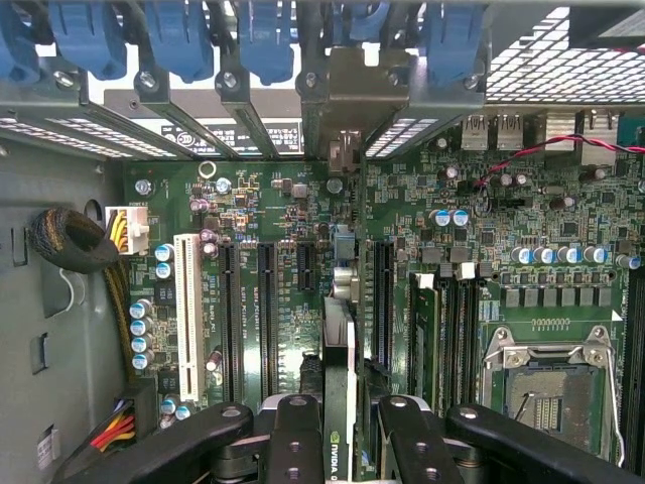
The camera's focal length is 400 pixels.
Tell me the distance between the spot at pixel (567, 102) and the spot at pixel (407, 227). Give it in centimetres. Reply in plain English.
From the spot at pixel (567, 102) to the spot at pixel (407, 227) it is 9.1 cm.
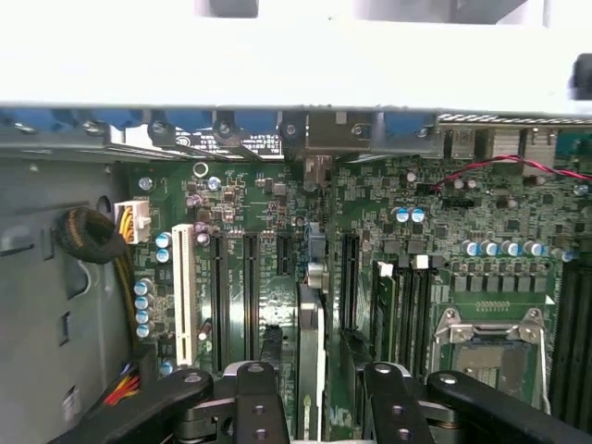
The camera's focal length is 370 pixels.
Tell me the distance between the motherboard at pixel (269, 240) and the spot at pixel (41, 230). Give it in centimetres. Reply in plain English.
From the motherboard at pixel (269, 240) to the spot at pixel (41, 230) it is 11.9 cm.
